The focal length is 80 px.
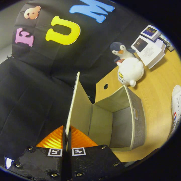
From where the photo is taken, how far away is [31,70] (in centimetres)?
85.7

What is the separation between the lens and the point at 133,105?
24.0cm

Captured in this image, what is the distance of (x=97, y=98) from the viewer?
80.6 centimetres

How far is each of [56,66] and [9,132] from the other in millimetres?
999

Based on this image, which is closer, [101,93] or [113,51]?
[113,51]

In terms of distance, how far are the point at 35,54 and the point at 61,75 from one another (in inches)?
18.02

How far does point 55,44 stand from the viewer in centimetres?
62.9

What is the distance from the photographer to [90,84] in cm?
104.1

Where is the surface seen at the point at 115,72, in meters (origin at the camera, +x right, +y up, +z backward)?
(0.231, 0.175, -0.705)

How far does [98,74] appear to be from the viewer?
0.891 meters

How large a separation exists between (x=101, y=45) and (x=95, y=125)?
0.684 metres

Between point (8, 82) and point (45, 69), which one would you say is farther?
point (45, 69)

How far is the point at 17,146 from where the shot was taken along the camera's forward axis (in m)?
0.360

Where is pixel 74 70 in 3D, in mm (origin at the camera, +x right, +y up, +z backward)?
(-167, 259, -894)

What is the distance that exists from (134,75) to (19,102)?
101.1 centimetres

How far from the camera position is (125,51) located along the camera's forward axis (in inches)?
17.21

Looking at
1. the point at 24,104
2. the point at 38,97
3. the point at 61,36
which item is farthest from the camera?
the point at 38,97
